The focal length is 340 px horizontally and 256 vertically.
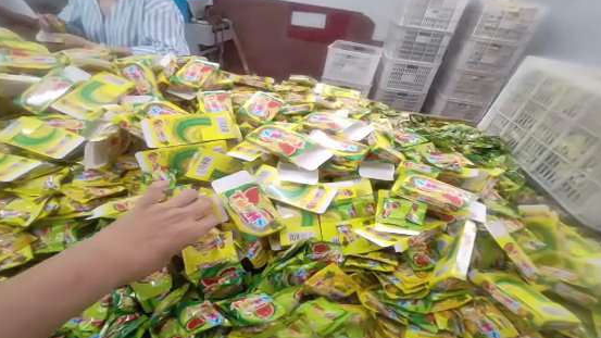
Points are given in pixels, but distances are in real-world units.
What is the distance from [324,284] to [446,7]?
2.715 metres

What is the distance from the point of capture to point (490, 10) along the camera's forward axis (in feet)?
7.438

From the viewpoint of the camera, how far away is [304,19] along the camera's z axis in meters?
3.089

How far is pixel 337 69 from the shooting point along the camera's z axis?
2785 mm

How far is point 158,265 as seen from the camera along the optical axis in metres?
0.345

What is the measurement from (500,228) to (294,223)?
11.25 inches

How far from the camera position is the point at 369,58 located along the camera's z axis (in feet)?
9.121

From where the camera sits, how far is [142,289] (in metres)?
0.395

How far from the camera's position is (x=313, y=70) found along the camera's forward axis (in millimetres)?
3824

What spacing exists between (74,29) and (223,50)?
2342mm

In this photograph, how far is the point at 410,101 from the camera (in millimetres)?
2824

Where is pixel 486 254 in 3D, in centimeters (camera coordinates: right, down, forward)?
(25.1, 15.3, 44.2)

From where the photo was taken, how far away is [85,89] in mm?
609

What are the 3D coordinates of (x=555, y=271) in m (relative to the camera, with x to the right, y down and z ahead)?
(0.347, 0.186, 0.438)

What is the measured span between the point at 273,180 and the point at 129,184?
226 mm

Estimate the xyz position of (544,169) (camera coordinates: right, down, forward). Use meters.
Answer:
(0.600, 0.001, 0.791)
